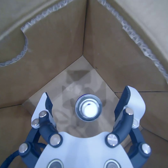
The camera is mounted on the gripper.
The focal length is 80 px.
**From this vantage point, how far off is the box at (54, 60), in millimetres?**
It's about 156 mm away.

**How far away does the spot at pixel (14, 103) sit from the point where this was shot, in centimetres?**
Roughly 17.3 cm from the viewpoint.

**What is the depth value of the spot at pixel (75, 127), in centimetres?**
Maybe 20.3 cm.

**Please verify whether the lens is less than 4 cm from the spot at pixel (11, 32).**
no

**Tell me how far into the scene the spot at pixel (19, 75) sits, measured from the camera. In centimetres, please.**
Close to 12.0 cm.

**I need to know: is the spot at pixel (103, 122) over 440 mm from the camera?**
no

